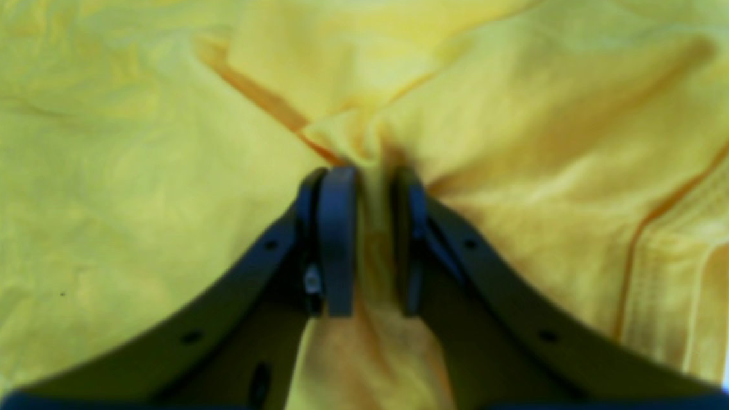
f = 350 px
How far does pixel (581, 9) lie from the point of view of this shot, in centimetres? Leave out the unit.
11.1
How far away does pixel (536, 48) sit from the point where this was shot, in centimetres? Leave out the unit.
11.1
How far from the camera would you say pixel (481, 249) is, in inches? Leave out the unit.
3.1
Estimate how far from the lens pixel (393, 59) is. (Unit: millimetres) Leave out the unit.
122
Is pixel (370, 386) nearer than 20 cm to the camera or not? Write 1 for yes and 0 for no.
1
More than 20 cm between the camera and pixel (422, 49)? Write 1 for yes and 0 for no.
0
